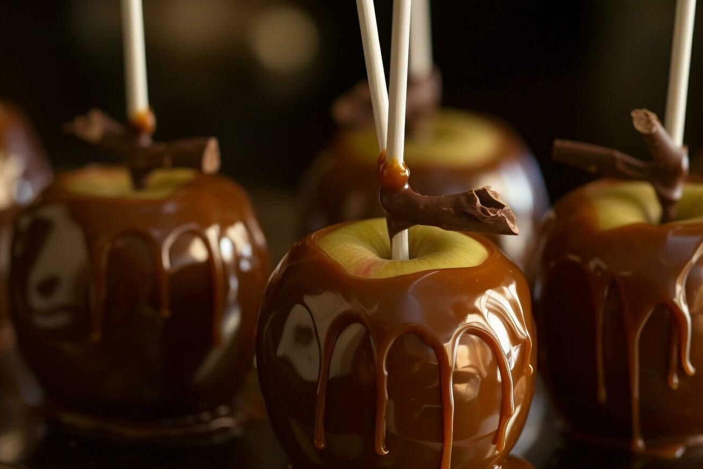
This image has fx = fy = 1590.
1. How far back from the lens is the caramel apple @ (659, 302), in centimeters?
47.7 centimeters
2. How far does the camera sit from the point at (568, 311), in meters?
0.496 meters
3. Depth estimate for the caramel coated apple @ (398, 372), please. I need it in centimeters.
43.7 centimeters
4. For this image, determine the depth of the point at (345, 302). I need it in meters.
0.441 meters
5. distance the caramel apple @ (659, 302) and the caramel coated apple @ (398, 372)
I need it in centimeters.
9.0 centimeters
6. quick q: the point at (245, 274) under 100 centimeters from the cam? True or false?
true
